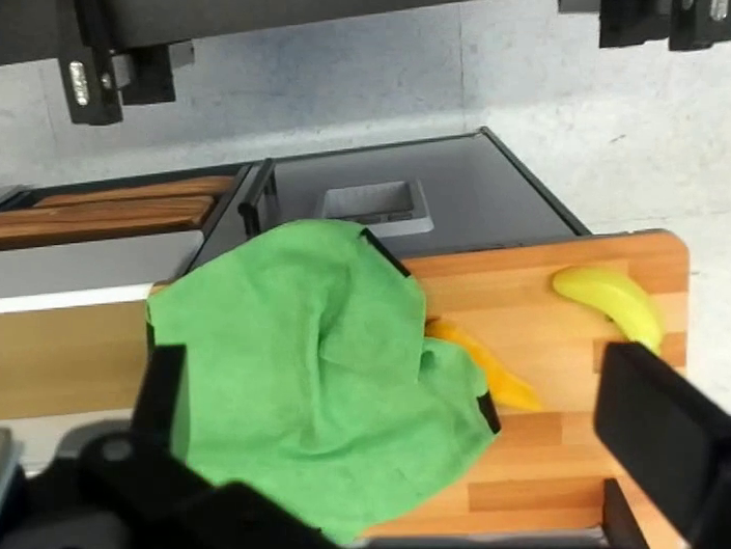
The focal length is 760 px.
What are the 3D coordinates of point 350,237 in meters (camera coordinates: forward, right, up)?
(0.578, -0.012, 0.028)

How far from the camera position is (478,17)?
3.527 ft

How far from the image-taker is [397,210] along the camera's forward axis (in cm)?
77.9

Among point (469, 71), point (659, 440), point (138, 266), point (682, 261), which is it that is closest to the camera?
point (659, 440)

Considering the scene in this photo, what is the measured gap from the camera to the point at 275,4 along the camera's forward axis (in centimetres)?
37.5

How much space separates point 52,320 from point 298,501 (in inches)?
11.24

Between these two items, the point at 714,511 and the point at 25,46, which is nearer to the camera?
the point at 714,511

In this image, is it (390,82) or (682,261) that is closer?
(682,261)

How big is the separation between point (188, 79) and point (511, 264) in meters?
0.69

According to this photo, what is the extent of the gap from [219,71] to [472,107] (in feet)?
1.21

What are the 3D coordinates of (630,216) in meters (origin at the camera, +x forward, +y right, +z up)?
(1.162, 0.379, 0.084)

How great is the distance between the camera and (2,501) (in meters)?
0.10

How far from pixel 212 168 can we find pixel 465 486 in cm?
65.4

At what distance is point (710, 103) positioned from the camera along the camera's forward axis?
1.10 meters

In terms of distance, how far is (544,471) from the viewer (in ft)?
2.11

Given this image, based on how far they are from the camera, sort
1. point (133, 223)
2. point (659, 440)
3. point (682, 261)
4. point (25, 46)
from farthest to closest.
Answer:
point (133, 223)
point (682, 261)
point (25, 46)
point (659, 440)

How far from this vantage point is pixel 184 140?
112.9 centimetres

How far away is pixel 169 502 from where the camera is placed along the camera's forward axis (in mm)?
94

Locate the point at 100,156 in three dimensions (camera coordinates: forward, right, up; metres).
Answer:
(1.134, -0.408, 0.183)

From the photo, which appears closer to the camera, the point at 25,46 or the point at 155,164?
the point at 25,46

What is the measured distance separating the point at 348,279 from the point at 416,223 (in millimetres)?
134

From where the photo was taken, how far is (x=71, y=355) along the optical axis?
708 millimetres

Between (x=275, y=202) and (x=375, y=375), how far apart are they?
1.131 feet
